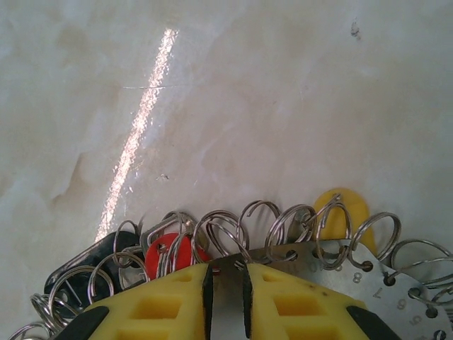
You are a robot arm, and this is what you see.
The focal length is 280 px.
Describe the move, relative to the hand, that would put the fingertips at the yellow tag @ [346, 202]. 1.8in right, then 0.6in up, then 0.9in forward
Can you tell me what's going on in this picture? A row of metal rings and colourful tags lies on a pale, marble-like surface, next to a plate marked with numbers. The yellow jaws of a gripper reach in from the bottom, and a bright streak of light shines on the surface at the left.
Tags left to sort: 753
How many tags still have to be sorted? 753 tags
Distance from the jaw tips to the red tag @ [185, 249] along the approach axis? 0.6in
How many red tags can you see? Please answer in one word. One
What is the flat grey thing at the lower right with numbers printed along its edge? It looks like a plate with numbered holes that metal rings are threaded through.
